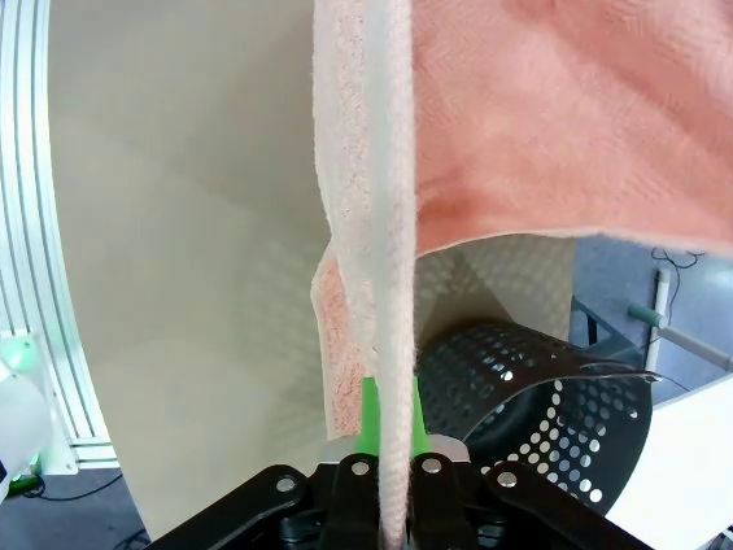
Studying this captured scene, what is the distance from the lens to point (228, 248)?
0.47m

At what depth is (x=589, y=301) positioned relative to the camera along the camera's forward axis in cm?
168.2

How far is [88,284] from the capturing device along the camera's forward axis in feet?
1.43

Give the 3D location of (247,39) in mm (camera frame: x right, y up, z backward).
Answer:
(-120, 236, -419)

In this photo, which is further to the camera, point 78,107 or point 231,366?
point 231,366

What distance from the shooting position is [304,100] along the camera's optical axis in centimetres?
44.7

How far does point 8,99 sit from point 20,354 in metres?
0.37

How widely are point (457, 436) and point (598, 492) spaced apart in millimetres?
239

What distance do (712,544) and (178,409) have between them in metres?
3.99

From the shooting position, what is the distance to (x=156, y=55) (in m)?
0.40

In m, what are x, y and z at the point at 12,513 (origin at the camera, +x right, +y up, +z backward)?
(-1.472, -0.965, -1.347)

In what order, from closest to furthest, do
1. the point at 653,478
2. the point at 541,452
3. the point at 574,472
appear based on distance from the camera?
1. the point at 574,472
2. the point at 541,452
3. the point at 653,478

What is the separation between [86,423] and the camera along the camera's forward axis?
60.5 cm

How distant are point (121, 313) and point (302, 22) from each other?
0.36m

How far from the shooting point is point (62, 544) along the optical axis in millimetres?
1423

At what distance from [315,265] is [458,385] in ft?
0.63

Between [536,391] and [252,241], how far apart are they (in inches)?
15.94

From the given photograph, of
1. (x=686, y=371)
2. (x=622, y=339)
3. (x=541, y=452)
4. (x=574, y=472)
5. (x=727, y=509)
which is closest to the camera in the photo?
(x=574, y=472)

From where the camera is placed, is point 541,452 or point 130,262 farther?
point 541,452

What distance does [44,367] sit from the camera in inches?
22.31

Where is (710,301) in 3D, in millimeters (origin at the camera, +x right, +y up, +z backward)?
(1685, -117, -1862)

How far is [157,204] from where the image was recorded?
0.44m

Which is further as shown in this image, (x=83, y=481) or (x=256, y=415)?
(x=83, y=481)
